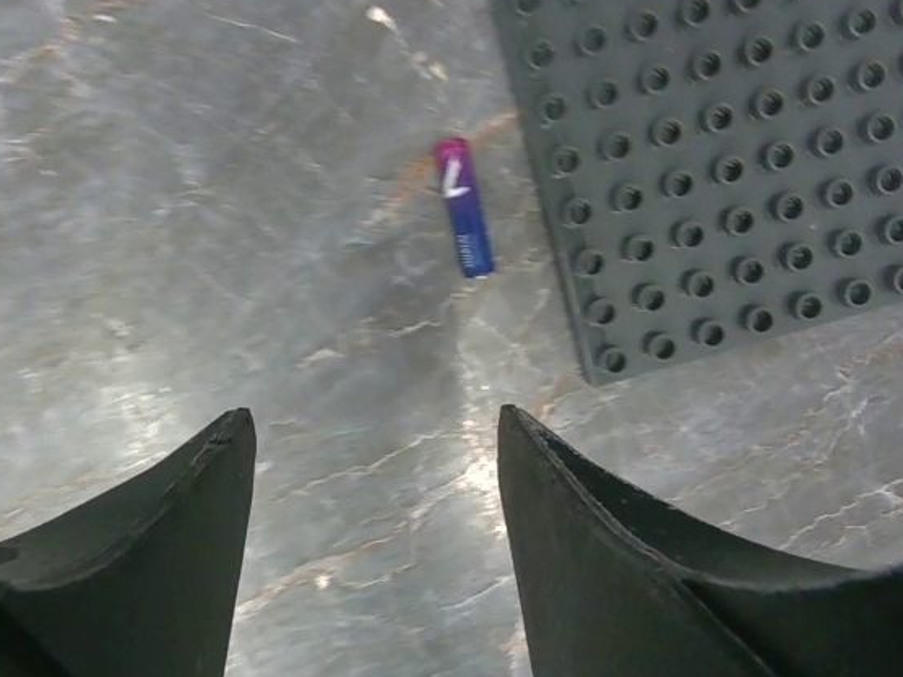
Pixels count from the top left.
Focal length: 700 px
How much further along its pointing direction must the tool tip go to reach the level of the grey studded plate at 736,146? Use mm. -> 104 millimeters
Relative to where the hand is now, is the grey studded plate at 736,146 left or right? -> right
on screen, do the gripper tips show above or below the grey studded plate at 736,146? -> below
